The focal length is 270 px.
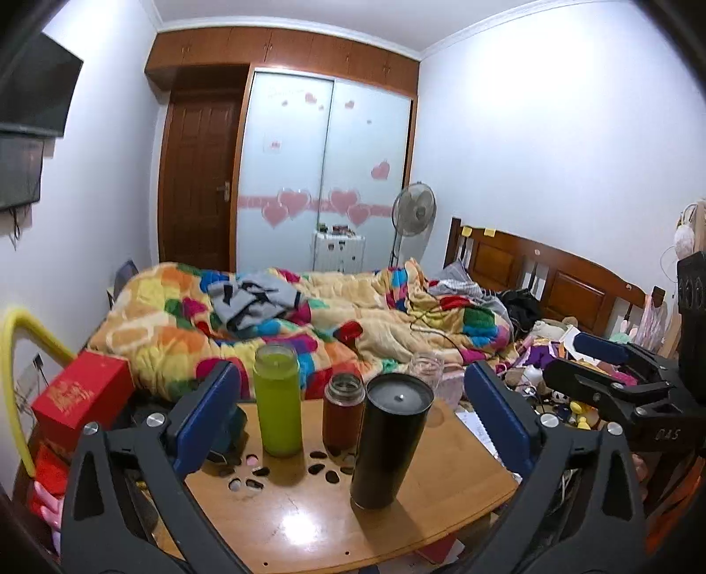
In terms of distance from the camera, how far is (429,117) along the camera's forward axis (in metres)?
2.001

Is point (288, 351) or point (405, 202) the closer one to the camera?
point (288, 351)

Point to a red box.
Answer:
(79,397)

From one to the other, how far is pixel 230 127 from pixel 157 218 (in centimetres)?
120.5

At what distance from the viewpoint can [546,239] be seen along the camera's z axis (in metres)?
1.141

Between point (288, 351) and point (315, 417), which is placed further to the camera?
point (315, 417)

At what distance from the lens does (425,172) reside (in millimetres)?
2164

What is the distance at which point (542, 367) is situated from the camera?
2.570ft

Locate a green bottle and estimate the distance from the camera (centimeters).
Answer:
(277, 402), 31.7 centimeters

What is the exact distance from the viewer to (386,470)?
0.234 meters

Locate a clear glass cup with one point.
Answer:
(426, 371)

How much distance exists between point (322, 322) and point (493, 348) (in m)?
0.638

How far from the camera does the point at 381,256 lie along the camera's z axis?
8.442 ft

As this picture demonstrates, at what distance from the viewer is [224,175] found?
7.764 feet

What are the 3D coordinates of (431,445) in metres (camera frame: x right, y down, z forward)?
(0.136, 0.278, 0.399)

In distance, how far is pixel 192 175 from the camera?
7.375ft

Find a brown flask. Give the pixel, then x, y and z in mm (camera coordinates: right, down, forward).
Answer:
[343, 410], at (-13, 175, 351)

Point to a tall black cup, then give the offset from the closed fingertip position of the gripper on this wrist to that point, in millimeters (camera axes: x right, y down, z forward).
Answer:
[388, 441], offset (34, 109, 88)

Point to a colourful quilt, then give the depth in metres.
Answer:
[308,318], 0.945 metres

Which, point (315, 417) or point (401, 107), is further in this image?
point (401, 107)

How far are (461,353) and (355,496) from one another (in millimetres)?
728

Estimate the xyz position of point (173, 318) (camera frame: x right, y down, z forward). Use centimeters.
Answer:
(-57.0, 10.4, 72.4)

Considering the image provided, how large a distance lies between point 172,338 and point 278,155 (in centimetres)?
187.8
